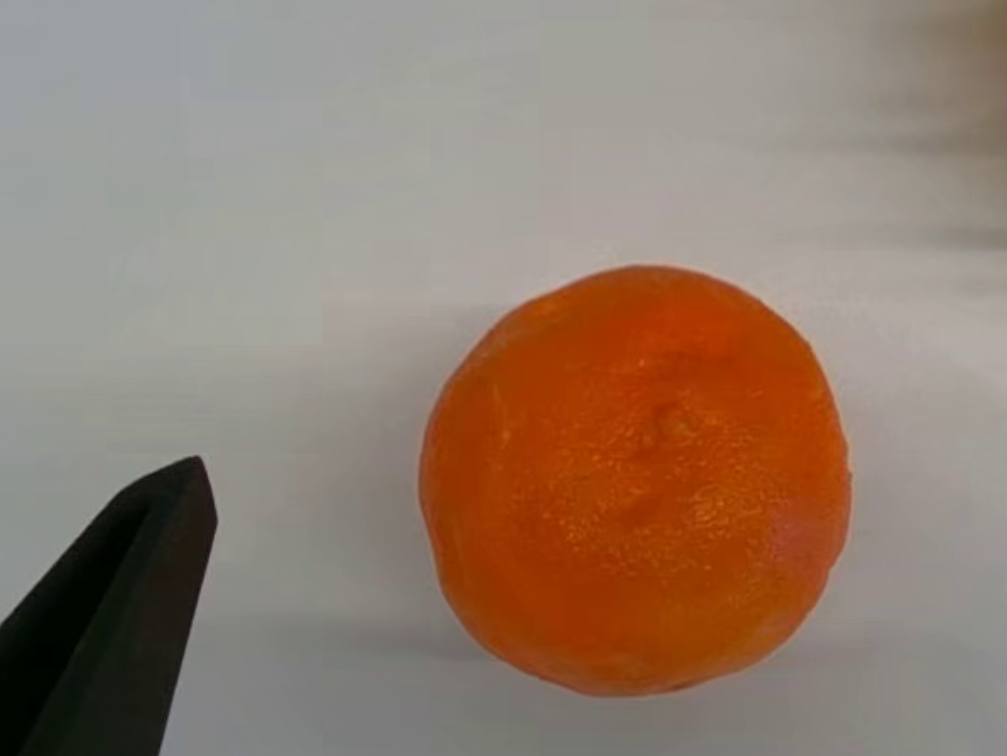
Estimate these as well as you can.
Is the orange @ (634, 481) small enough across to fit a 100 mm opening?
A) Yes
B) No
A
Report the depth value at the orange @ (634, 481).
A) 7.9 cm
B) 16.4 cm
B
